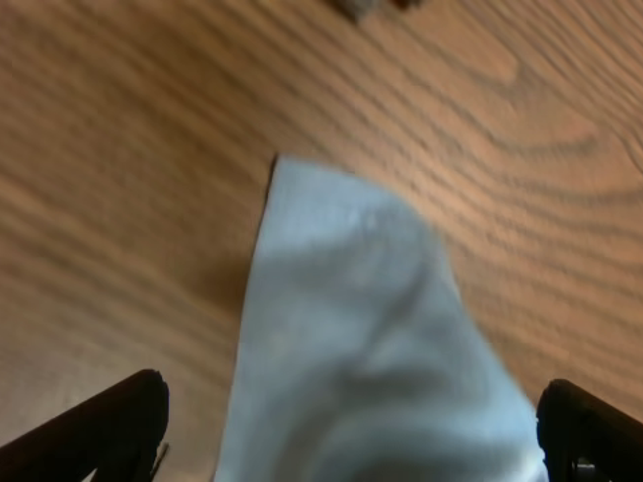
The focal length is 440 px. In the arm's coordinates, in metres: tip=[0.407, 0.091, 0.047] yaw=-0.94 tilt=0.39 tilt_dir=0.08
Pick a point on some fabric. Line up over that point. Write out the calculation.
Fabric: pixel (377, 396)
Going straight down, the gripper lands at: (321, 323)
Error right in the picture ≈ 0.019 m
Error up in the picture ≈ -0.028 m
Picture right, in the arm's axes = (cos(yaw), sin(yaw)) = (cos(-0.94), sin(-0.94)) = (0.590, -0.808)
Picture up, in the arm's axes = (-sin(yaw), cos(yaw)) = (0.808, 0.590)
Move = error right × picture right + error up × picture up = 0.019 × (0.590, -0.808) + (-0.028) × (0.808, 0.590) = (-0.011, -0.032) m
Target = tip + move = (0.407, 0.091) + (-0.011, -0.032) = (0.396, 0.059) m
Distance to move = √((-0.011)² + (-0.032)²) = 0.034 m
Lined up already (within 0.02 m)? 0.034 ≥ 0.02, so no
